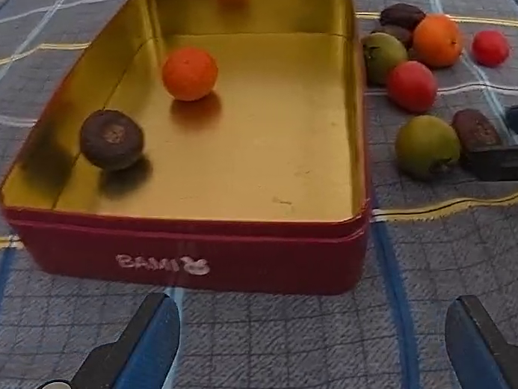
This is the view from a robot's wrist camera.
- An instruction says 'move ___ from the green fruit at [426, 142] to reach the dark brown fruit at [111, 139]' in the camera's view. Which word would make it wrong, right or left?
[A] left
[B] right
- [B]
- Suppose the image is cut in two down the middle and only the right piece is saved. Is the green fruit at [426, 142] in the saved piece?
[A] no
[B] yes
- [B]
